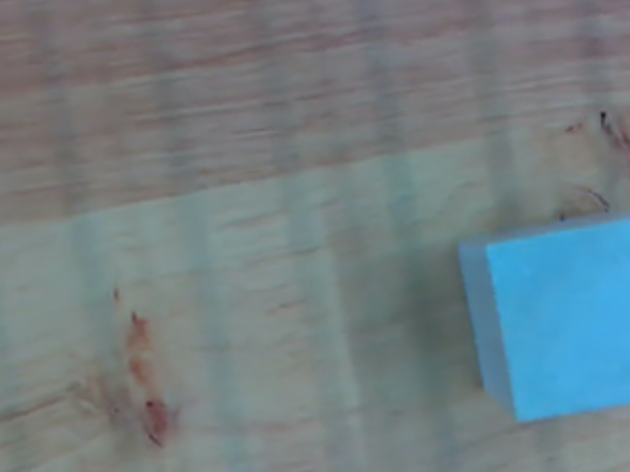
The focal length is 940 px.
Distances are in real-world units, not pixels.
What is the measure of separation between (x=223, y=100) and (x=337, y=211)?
0.196 feet

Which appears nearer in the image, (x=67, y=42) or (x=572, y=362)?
(x=572, y=362)

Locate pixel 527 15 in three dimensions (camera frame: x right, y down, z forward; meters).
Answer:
(0.080, -0.083, 0.358)

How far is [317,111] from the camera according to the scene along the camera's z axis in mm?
358

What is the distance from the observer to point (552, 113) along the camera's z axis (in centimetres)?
35.9

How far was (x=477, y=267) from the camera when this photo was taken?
0.323m

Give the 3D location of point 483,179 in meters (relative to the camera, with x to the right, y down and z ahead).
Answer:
(0.065, -0.021, 0.359)

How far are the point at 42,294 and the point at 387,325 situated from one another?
131 mm

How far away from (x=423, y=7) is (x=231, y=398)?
16.5 cm

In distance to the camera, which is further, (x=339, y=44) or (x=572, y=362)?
(x=339, y=44)

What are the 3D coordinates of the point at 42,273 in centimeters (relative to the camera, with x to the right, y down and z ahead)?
(-10.3, 1.4, 35.7)

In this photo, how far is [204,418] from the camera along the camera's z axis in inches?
14.15

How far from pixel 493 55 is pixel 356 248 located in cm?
9.0

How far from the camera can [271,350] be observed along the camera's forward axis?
1.179ft

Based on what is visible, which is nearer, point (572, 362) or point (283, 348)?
point (572, 362)

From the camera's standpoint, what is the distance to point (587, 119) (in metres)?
0.359

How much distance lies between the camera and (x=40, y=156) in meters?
0.357

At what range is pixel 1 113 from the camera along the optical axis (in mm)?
356

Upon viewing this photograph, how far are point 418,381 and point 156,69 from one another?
154 mm

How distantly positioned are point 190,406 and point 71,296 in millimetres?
61

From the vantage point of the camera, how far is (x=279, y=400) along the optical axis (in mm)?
360
